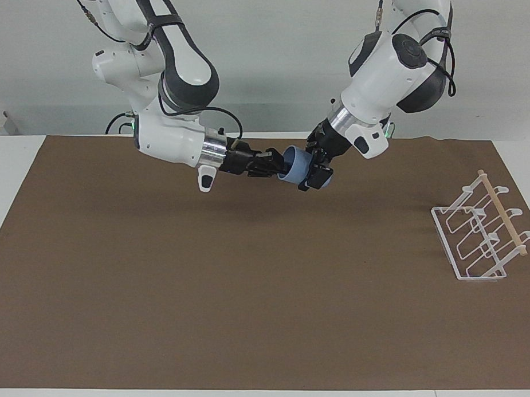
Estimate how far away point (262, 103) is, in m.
1.905
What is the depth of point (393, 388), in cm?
78.5
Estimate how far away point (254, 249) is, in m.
0.988
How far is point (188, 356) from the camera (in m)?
0.821
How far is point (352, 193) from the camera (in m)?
1.106
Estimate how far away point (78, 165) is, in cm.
115.1
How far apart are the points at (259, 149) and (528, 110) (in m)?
1.760
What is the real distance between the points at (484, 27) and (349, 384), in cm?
167.0
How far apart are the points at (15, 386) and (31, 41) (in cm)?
145.4
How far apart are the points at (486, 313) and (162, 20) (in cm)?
99.9
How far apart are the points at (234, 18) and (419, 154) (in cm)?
96.3
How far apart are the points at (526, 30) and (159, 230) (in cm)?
184.8
